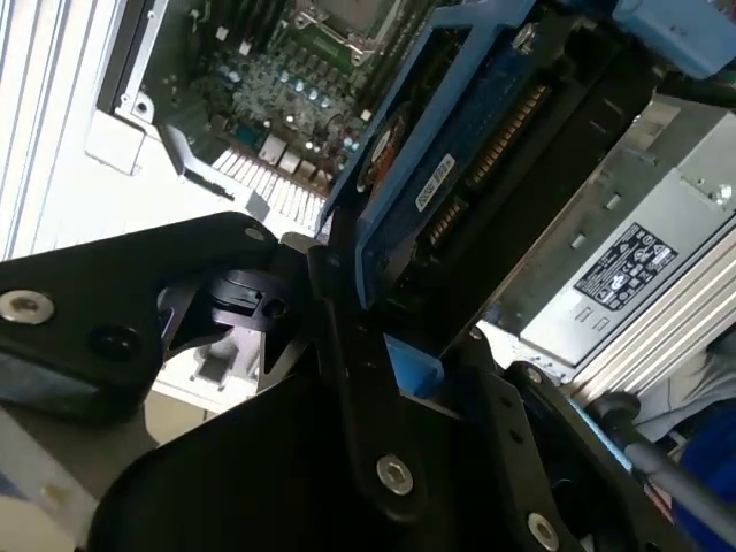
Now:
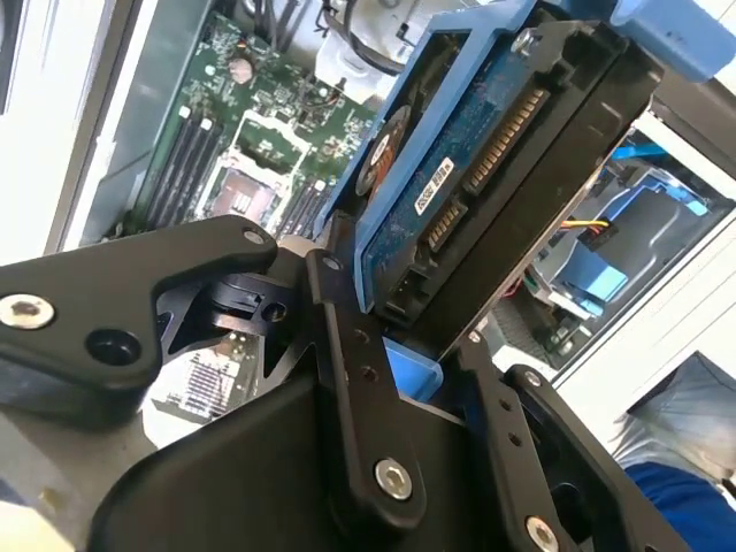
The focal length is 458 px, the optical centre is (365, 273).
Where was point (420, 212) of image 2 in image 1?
moved
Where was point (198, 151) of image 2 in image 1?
out of view
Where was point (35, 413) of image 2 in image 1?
on the gripper
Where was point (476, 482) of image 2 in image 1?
on the gripper
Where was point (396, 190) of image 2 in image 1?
moved
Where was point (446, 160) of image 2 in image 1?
moved
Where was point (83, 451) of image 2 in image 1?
on the gripper
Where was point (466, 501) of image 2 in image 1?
on the gripper
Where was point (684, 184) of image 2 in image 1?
out of view
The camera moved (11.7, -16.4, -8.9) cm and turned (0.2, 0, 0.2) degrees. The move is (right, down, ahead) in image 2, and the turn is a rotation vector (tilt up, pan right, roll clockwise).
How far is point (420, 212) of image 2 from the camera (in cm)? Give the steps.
Same point in image 1: it moved, so can't triangulate
Depth ≈ 11.0 cm
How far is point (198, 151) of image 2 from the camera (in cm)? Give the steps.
Same point in image 1: out of view, so can't triangulate
Depth ≈ 44.1 cm
